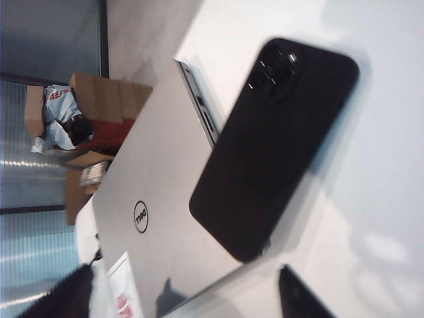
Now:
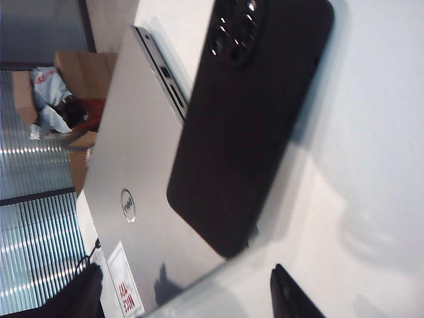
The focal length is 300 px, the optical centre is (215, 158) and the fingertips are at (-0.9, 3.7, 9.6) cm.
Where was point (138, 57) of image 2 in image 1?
[178, 86]
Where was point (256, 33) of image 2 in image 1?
[293, 79]
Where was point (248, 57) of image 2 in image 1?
[284, 97]
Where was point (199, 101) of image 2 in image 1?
[231, 128]
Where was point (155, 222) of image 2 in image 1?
[169, 232]
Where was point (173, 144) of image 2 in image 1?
[200, 163]
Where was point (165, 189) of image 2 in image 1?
[187, 200]
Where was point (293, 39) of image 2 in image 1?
[324, 87]
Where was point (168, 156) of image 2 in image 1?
[194, 172]
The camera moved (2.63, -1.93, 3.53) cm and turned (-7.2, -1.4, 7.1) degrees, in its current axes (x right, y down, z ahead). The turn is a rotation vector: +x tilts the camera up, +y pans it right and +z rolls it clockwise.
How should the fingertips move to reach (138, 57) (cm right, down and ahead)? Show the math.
Match in image 1: (178, 86)
Lens distortion: small
Without the rotation = (178, 86) rotated by (7.2, 1.4, -7.1) degrees = (173, 50)
Shift in x = 173 − 138 = 35 px
Pixels from centre = 173 − 215 = -42 px
Depth = (focal length × move right − pixels from centre × move ahead) / shift = (300 × 2.63 − (-42) × 3.53) / 35 = (789 − (-148.26)) / 35 = 937.26 / 35 = 26.8 cm
Right of the camera = (x − centre x) × depth / focal length = (138 − 215) × 26.8 / 300 = -6.9 cm
Down from the camera = (y − centre y) × depth / focal length = (57 − 158) × 26.8 / 300 = -9.0 cm
From the fingertips = (right, down, depth) − fingertips = (-6.9, -9.0, 26.8) − (-0.9, 3.7, 9.6) = (-6.0, -12.7, 17.2) cm
Is that point where the fingertips would close? no
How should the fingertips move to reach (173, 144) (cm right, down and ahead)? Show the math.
Match in image 1: (200, 163)
Lens distortion: small
Without the rotation = (200, 163) rotated by (7.2, 1.4, -7.1) degrees = (206, 127)
Shift in x = 206 − 173 = 33 px
Pixels from centre = 206 − 215 = -9 px
Depth = (focal length × move right − pixels from centre × move ahead) / shift = (300 × 2.63 − (-9) × 3.53) / 33 = (789 − (-31.77)) / 33 = 820.77 / 33 = 24.9 cm
Right of the camera = (x − centre x) × depth / focal length = (173 − 215) × 24.9 / 300 = -3.5 cm
Down from the camera = (y − centre y) × depth / focal length = (144 − 158) × 24.9 / 300 = -1.2 cm
From the fingertips = (right, down, depth) − fingertips = (-3.5, -1.2, 24.9) − (-0.9, 3.7, 9.6) = (-2.6, -4.9, 15.3) cm
Is that point where the fingertips would close? no
